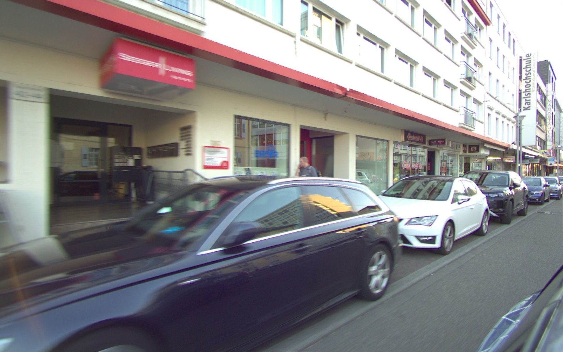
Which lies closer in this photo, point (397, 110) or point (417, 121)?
point (397, 110)

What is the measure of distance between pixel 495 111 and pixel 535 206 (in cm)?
1442

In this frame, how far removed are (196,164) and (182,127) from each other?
1.06m

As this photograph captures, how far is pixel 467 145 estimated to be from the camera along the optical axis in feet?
62.1

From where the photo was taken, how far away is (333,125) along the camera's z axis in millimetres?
9893

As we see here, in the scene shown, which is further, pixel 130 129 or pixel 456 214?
pixel 130 129

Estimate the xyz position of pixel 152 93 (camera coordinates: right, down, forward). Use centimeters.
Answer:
(-232, -140, 538)

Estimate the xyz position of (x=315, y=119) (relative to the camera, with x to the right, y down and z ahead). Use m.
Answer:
(1.20, -1.61, 9.19)

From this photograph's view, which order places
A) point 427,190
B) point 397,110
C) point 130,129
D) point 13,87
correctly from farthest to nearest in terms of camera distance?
point 397,110, point 130,129, point 427,190, point 13,87

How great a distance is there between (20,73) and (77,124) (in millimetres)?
3890

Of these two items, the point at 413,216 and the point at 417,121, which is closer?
the point at 413,216

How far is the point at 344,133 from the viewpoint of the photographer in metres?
10.7

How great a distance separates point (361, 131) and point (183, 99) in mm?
7004

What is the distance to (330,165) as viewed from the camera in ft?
43.6

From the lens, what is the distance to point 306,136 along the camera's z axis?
11.8 meters

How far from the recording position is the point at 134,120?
8995 millimetres

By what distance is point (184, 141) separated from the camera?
700cm

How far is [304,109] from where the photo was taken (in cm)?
891

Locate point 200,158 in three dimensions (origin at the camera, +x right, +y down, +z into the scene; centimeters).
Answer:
(-175, -30, 658)

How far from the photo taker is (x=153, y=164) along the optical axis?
8562mm

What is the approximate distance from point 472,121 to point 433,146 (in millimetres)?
6898

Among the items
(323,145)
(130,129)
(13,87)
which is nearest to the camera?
(13,87)

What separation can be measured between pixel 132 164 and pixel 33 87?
434 cm
